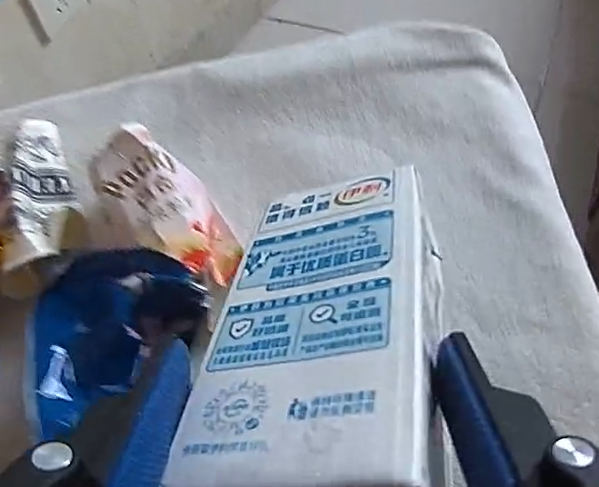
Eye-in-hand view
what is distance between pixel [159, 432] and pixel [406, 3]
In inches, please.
46.1 in
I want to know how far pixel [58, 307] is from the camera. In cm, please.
17.5 cm
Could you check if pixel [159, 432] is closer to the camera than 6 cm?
no
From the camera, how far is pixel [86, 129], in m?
0.318 m
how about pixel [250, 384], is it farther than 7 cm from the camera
yes
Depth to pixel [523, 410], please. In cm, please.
9.0 cm
